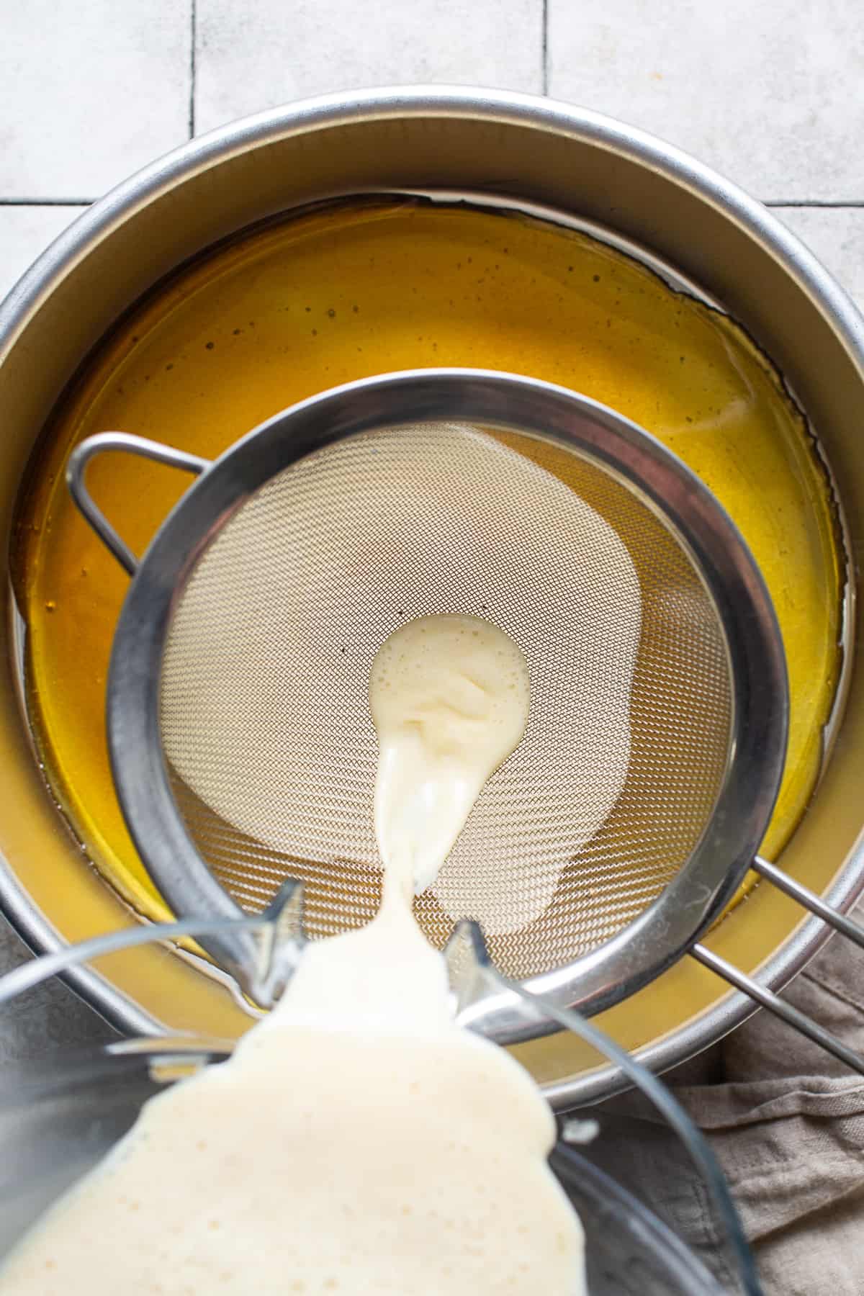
Operator: the spot at <822, 204> or the spot at <461, 436> nearer to camera
Robot: spot at <461, 436>
Operator: Depth estimate for the fine mesh strainer, please. In cm, please. Roughly is fine.
Robot: 42
Operator: Depth reading at the strainer metal rim (cm)? Roughly is fine.
Robot: 39
Operator: What's the distance to the spot at <695, 21> from the camera position (cm)? Roughly is fine.
Robot: 50
